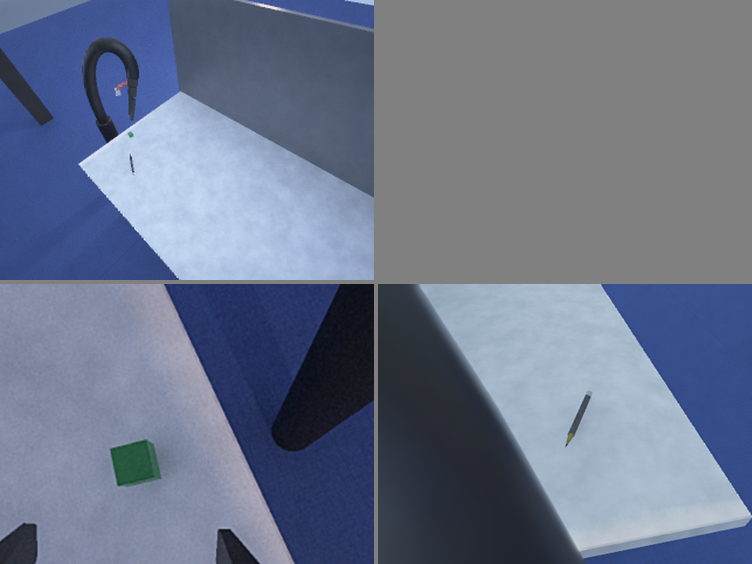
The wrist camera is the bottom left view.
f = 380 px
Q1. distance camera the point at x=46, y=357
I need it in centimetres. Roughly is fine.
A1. roughly 27 centimetres

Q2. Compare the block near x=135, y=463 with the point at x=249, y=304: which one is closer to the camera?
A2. the block near x=135, y=463

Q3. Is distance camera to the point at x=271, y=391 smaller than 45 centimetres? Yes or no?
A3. no

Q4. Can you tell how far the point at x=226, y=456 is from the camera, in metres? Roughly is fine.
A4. roughly 0.24 metres

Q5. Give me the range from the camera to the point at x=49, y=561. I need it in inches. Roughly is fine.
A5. roughly 9 inches

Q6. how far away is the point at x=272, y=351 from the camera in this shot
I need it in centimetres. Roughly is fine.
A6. roughly 90 centimetres

